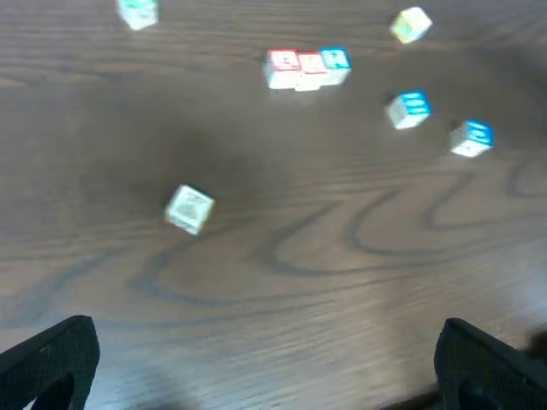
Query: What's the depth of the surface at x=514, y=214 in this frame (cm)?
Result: About 45.2 cm
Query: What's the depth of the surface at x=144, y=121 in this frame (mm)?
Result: About 374 mm
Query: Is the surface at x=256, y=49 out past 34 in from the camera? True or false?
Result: False
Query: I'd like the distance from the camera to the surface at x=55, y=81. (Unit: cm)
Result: About 36.4 cm
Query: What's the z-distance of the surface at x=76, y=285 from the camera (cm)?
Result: About 31.1 cm
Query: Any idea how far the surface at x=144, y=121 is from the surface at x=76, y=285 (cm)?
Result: About 17.1 cm
